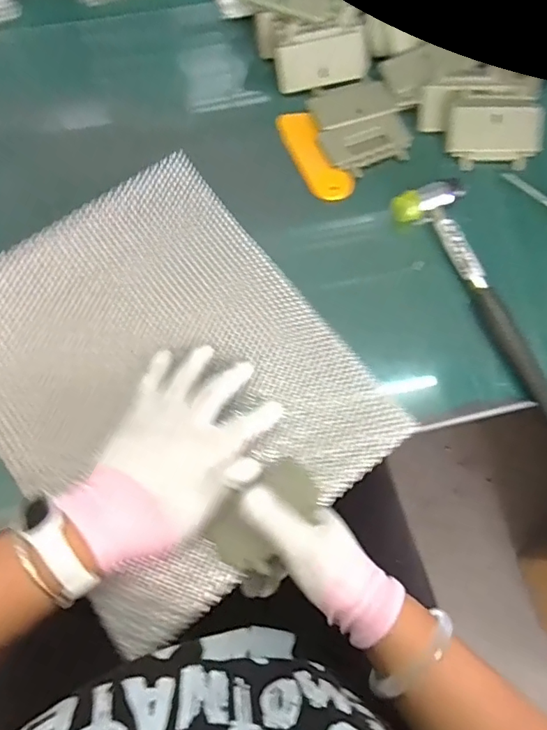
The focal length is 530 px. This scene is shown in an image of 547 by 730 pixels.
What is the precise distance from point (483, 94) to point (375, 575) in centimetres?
44.6

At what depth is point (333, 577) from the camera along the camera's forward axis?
1.211 feet

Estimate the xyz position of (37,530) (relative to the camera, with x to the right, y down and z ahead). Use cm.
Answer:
(-14.8, 10.4, 33.1)

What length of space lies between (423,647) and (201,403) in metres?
0.230

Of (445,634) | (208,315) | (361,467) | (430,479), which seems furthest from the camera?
(430,479)

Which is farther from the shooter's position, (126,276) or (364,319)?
(364,319)

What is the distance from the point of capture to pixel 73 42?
61.0cm

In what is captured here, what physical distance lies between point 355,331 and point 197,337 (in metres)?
0.789

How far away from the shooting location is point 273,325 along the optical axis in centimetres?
45.6

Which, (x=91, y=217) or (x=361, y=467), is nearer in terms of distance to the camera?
(x=361, y=467)

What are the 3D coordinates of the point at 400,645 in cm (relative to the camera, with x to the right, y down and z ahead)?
(8.6, 19.1, 35.8)

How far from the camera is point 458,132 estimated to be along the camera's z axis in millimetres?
501

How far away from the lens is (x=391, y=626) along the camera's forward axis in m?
0.361

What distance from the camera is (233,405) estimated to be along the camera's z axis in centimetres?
41.3

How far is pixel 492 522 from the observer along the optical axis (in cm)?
108.3

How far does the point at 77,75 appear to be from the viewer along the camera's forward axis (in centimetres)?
66.3

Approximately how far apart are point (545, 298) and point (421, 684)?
1.692ft

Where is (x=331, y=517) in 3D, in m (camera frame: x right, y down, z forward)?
(0.045, 0.117, 0.405)

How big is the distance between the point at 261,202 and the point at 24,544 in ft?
2.582

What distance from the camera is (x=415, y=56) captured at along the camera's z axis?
0.518m

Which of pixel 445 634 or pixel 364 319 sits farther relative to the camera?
pixel 364 319

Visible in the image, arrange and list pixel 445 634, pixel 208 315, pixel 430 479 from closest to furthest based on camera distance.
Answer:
pixel 445 634 → pixel 208 315 → pixel 430 479

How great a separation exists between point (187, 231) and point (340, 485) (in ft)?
0.853
